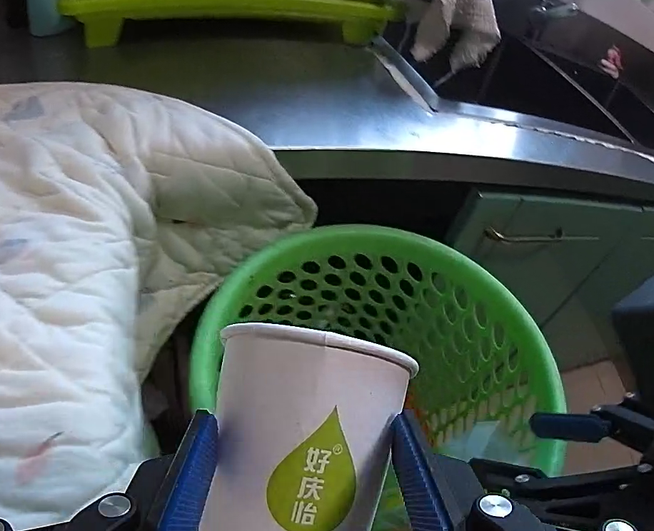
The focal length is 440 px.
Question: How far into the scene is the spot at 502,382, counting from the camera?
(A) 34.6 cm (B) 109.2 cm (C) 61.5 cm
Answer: (A) 34.6 cm

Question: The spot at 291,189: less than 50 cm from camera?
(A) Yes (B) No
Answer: (A) Yes

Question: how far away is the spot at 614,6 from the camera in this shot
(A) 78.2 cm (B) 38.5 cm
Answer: (A) 78.2 cm

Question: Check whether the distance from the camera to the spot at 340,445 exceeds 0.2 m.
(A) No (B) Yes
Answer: (A) No

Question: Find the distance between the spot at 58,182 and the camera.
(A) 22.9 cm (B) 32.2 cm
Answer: (A) 22.9 cm

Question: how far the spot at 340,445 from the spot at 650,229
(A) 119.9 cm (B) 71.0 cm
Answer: (B) 71.0 cm

